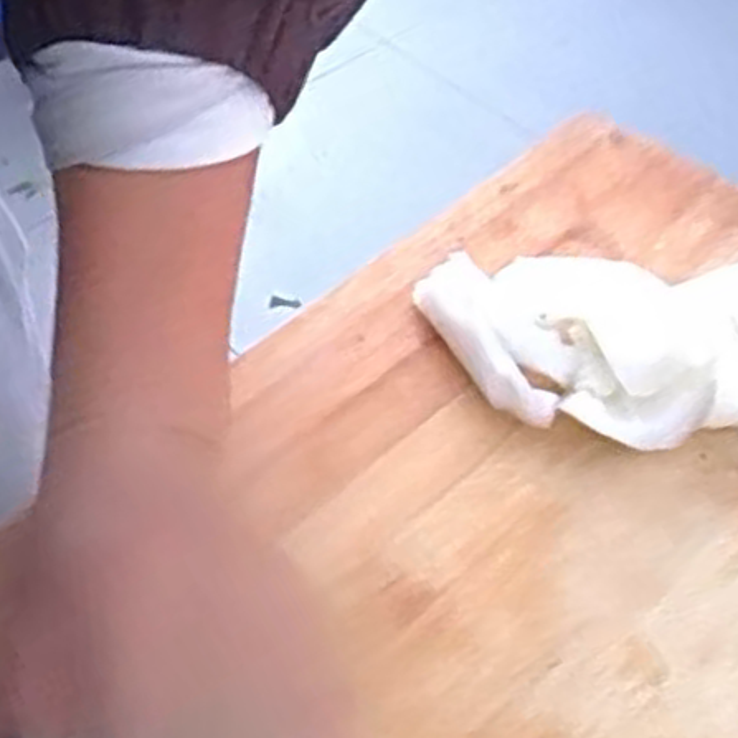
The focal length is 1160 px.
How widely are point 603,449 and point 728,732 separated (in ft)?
0.293

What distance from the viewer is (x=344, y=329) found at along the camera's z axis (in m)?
0.390

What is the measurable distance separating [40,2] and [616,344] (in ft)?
0.625

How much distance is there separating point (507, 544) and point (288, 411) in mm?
78

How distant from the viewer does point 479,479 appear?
0.355 meters

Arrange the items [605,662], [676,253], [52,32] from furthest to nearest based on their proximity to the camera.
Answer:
[676,253] → [605,662] → [52,32]

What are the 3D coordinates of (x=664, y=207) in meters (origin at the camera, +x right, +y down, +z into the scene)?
(0.109, -0.061, 0.435)

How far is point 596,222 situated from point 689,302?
74mm

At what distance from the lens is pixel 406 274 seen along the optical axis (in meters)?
0.403

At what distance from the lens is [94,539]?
0.844 ft

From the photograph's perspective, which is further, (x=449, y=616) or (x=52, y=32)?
(x=449, y=616)

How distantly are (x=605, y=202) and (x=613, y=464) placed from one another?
117mm

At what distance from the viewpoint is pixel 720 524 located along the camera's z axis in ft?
1.140

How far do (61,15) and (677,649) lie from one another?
0.759ft

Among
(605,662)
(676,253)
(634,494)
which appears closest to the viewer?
(605,662)

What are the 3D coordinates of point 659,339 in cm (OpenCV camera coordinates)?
(8.6, -0.9, 35.1)

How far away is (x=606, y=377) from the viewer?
0.349m

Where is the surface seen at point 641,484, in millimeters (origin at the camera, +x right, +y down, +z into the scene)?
(81, 34, 356)

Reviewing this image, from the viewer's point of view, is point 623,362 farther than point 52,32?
Yes

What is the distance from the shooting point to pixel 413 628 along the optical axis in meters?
0.320

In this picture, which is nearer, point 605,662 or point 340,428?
point 605,662

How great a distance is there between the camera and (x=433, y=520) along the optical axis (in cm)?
34.2

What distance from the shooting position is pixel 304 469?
13.58 inches
